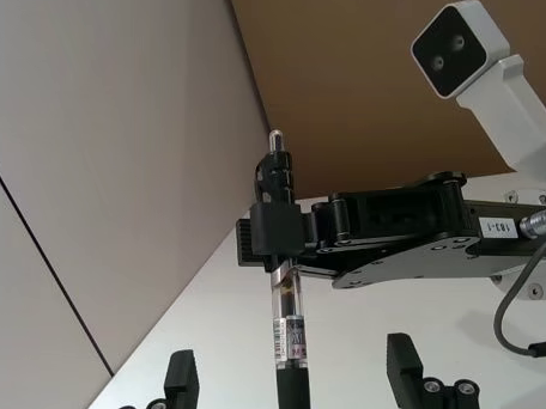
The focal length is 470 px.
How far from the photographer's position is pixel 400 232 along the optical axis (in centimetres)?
17.7

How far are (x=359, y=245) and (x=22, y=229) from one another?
0.394 m

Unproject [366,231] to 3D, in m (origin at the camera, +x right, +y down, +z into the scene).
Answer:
(0.035, 0.010, 0.175)

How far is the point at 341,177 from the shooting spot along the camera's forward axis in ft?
3.082

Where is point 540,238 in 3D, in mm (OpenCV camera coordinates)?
(122, 16, 213)

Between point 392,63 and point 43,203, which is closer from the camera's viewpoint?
point 43,203

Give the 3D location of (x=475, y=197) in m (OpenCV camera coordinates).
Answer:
(0.299, -0.010, 0.694)

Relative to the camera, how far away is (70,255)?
51.2 cm

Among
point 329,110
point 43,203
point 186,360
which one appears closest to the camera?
point 186,360

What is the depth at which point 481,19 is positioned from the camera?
0.886 feet

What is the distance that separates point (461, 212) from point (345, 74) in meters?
0.701

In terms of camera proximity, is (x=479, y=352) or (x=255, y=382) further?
(x=255, y=382)

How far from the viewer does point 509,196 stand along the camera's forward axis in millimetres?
251

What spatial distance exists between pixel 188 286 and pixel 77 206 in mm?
224

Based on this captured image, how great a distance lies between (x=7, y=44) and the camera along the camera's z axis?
0.465 meters

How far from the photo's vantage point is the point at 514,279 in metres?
0.240

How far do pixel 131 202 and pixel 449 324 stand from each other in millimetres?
403

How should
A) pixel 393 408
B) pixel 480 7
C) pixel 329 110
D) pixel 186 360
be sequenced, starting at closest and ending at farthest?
pixel 186 360 < pixel 480 7 < pixel 393 408 < pixel 329 110

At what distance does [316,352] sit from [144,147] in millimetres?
352

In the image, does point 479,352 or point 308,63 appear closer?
point 479,352

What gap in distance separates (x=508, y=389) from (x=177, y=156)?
1.686 ft

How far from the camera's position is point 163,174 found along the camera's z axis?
0.670 metres

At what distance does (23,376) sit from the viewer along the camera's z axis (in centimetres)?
44.7
